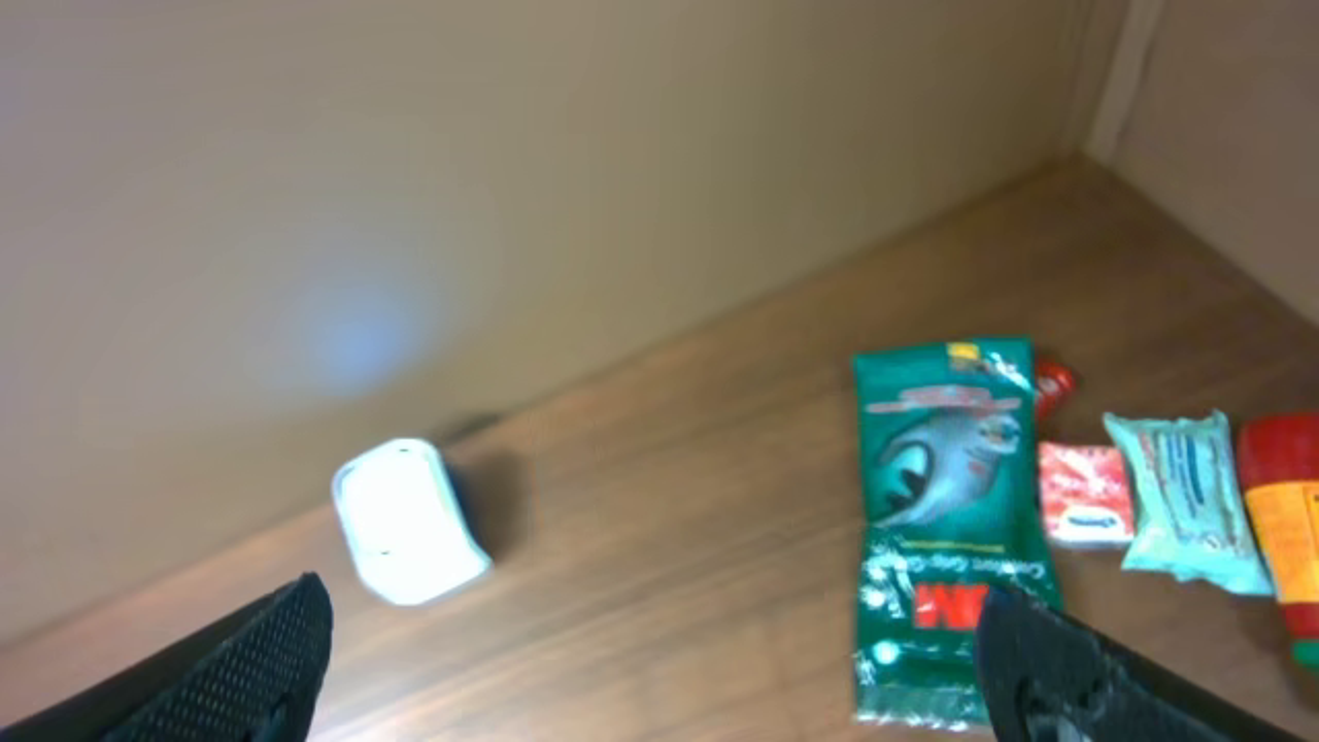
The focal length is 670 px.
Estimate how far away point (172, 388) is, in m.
0.54
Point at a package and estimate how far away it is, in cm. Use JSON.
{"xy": [1087, 508], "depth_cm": 47.7}
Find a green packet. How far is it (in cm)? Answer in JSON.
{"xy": [944, 394], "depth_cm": 54.9}
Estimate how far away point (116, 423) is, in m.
0.55
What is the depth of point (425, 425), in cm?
67.8
